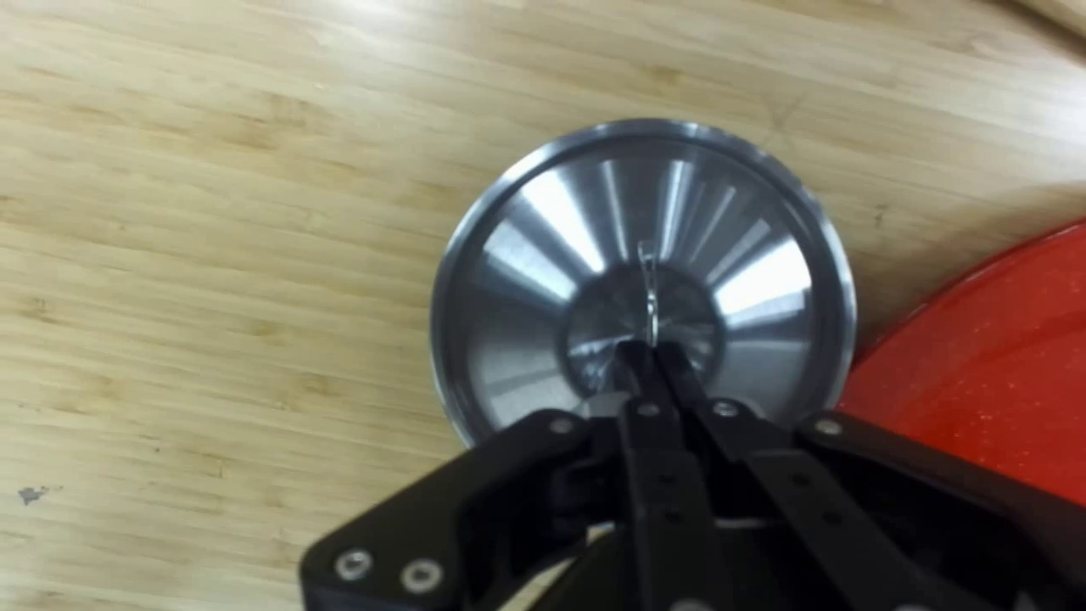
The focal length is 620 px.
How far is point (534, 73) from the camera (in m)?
0.18
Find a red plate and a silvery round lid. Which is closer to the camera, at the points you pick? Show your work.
Red plate: at (967, 380), depth ≈ 19.7 cm
Silvery round lid: at (650, 234), depth ≈ 17.7 cm
Depths: 17.7 < 19.7
Closer to the camera: silvery round lid
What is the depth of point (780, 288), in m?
0.18
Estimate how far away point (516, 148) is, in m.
0.19
